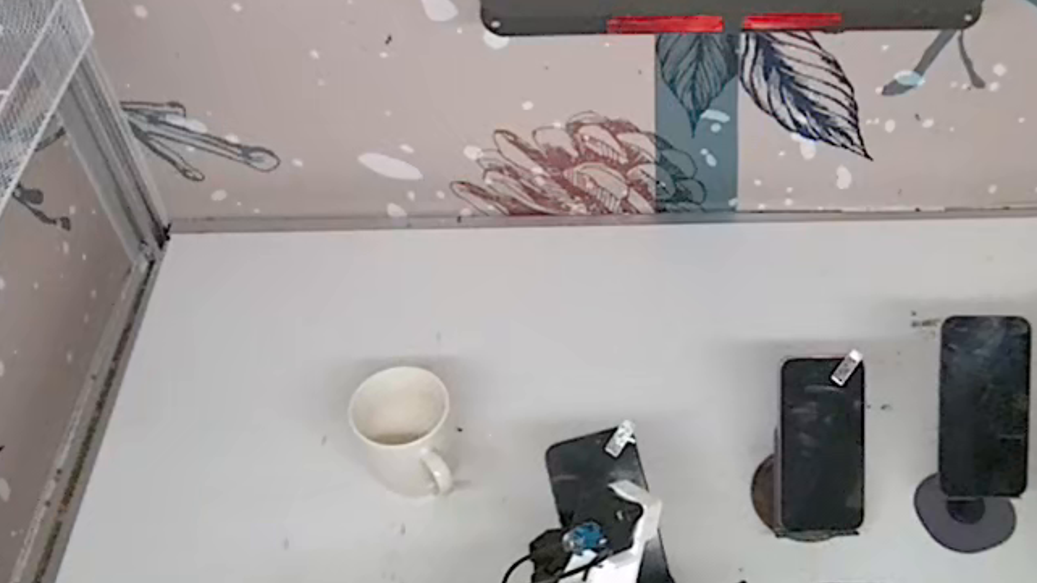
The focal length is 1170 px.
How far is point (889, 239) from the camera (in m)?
1.254
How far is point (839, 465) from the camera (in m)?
0.953
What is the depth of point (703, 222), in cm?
125.4
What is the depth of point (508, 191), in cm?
126.2
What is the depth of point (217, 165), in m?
1.223
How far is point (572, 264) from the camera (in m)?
1.248
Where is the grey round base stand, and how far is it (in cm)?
(969, 522), 100.4 cm
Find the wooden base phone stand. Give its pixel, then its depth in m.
(761, 483), 1.021 m
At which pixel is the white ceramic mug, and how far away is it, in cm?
(399, 412), 100.2 cm
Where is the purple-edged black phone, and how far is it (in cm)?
(821, 423), 95.7 cm
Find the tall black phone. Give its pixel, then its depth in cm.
(984, 425), 94.3 cm
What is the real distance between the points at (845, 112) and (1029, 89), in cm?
18.3
